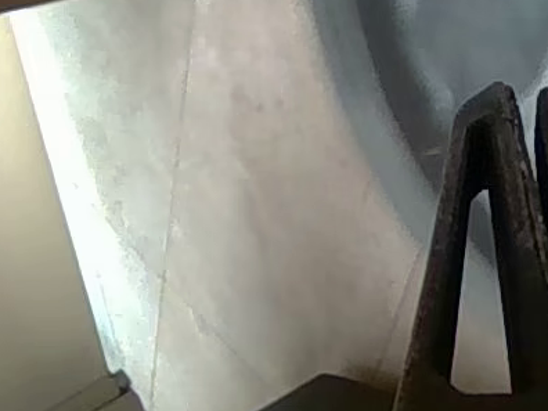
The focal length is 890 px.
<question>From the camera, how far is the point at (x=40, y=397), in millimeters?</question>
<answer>Approx. 1423 millimeters</answer>
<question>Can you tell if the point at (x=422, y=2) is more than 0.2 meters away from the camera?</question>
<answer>Yes</answer>
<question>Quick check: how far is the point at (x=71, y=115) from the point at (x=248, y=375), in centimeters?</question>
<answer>Approx. 38.0 centimeters</answer>
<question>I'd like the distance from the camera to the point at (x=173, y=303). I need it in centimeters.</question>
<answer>Approx. 112.7 centimeters</answer>
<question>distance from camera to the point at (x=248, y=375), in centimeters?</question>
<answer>Approx. 104.6 centimeters</answer>
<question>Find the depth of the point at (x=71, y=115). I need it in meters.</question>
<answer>Approx. 1.145 meters</answer>
